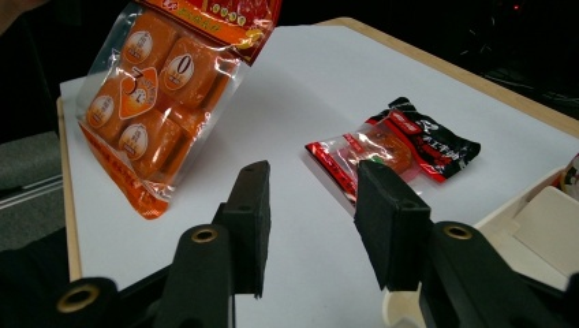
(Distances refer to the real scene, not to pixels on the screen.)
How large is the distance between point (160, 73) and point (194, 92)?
48 millimetres

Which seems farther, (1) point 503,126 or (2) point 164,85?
(1) point 503,126

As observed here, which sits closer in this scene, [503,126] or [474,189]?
[474,189]

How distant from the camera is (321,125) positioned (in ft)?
1.21

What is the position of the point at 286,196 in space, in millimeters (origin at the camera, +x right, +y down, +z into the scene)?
(-3, 31, 291)

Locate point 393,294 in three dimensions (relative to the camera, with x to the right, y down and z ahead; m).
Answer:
(0.060, 0.075, 0.169)

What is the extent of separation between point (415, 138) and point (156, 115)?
0.883ft

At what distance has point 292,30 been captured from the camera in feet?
1.90

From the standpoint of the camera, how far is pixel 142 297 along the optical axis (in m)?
0.06

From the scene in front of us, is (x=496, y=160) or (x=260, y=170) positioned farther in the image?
(x=496, y=160)

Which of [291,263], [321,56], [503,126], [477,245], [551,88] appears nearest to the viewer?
[477,245]

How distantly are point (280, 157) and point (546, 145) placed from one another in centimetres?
30.0

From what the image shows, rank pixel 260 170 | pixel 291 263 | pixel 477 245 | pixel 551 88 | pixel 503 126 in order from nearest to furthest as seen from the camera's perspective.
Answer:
pixel 477 245, pixel 260 170, pixel 291 263, pixel 503 126, pixel 551 88

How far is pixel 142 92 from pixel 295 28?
0.39 m

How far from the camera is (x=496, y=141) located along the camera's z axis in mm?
338

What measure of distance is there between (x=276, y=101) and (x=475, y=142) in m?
0.24

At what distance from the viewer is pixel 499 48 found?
173.2 centimetres

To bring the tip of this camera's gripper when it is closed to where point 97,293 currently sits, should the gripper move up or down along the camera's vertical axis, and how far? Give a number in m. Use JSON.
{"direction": "down", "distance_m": 0.017}

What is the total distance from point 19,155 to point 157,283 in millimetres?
1728

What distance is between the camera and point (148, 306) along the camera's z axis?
0.204ft

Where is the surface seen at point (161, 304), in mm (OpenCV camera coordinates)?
(-21, 23, 49)

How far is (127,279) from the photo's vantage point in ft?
0.77

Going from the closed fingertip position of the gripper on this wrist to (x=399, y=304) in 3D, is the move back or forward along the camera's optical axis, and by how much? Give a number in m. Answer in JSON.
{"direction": "forward", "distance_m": 0.060}

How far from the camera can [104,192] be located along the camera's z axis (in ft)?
0.98

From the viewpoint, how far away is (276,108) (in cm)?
39.6

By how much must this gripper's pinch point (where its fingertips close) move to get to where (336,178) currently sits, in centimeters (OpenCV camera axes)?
(3.8, 0.7, 17.8)

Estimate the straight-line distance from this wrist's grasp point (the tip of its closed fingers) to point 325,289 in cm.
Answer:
14.6
